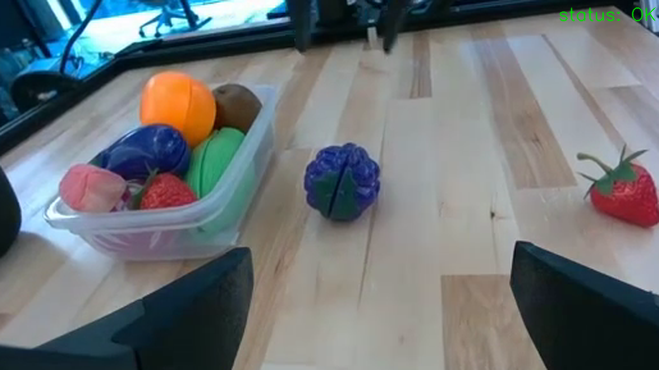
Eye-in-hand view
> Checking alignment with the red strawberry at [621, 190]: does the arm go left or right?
right
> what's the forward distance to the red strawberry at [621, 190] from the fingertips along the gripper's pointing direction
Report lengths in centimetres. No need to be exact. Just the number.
12
